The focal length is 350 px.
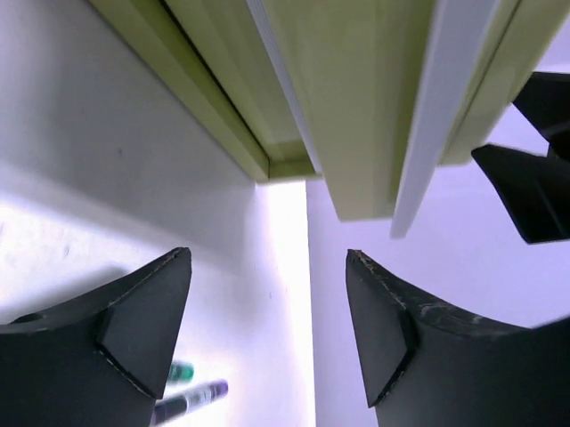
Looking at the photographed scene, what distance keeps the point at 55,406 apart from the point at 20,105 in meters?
0.095

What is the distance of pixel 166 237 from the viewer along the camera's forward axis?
0.617 feet

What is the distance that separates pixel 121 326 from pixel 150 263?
0.036m

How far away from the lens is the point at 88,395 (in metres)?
0.073

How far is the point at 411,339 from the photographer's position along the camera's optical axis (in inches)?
2.96

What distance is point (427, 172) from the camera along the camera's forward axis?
16.8 cm

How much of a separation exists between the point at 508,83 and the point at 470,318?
18.6 centimetres

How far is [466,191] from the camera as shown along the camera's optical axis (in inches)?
25.86

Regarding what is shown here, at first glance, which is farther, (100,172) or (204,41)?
(204,41)

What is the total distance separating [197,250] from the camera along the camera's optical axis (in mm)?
220

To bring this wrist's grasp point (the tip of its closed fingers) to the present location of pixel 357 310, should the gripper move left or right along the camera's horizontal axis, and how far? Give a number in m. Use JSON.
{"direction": "right", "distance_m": 0.034}

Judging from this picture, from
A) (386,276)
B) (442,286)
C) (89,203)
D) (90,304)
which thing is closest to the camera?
(90,304)

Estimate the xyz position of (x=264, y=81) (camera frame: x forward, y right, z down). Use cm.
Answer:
(22.0, -0.9, -8.6)

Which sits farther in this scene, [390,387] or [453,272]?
[453,272]

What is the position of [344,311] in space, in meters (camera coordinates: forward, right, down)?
(0.658, 0.124, 0.179)

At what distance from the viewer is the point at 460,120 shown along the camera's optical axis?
24.5cm

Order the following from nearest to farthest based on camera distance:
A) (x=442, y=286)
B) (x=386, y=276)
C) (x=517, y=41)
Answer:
1. (x=386, y=276)
2. (x=517, y=41)
3. (x=442, y=286)

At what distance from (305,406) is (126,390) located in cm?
45.6

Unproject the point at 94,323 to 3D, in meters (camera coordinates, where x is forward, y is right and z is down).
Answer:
(0.075, -0.040, 0.023)

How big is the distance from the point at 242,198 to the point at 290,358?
225mm

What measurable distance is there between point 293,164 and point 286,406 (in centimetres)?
26.9

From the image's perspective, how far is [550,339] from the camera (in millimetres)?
40

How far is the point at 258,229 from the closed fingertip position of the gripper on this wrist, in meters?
0.194

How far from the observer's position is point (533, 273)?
1.953ft

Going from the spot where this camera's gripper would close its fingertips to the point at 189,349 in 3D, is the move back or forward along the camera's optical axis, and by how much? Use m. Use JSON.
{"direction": "forward", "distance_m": 0.051}

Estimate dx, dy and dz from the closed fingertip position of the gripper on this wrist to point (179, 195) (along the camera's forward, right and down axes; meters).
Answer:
(0.055, -0.052, -0.029)

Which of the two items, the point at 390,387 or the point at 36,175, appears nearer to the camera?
the point at 390,387
